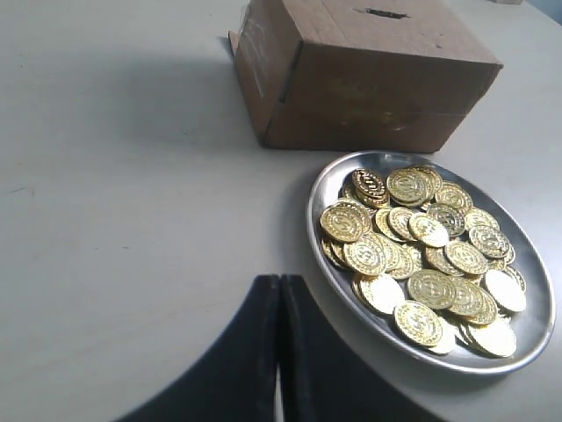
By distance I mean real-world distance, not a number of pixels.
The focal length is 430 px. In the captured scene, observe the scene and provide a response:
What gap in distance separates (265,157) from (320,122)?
2.20 inches

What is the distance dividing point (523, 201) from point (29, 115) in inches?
17.64

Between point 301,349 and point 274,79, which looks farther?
point 274,79

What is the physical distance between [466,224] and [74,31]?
406mm

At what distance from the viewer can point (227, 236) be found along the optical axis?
12.00 inches

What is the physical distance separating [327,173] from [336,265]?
8.6 cm

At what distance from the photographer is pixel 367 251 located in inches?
12.58

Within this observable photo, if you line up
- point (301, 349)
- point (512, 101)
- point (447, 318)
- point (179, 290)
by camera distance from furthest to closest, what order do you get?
1. point (512, 101)
2. point (447, 318)
3. point (179, 290)
4. point (301, 349)

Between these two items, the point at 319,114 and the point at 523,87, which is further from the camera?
the point at 523,87

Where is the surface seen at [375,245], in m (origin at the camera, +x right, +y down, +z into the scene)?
(0.072, 0.041, 0.327)

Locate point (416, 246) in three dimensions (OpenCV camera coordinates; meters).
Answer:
(0.109, 0.044, 0.344)

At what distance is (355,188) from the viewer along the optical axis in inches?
14.42

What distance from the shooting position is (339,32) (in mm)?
334

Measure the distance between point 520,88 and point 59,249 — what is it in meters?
0.62

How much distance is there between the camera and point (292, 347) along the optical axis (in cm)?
8.1

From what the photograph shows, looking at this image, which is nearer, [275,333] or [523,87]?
[275,333]

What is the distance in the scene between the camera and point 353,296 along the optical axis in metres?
0.29

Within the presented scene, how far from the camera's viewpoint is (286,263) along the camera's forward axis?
11.92 inches

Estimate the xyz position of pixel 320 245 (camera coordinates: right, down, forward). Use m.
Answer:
(0.029, 0.039, 0.308)

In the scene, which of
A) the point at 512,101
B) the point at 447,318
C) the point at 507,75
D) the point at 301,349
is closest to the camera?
the point at 301,349

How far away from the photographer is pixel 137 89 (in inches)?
15.29

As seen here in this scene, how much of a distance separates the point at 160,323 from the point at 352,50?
0.23m

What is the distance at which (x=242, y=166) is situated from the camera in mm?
357
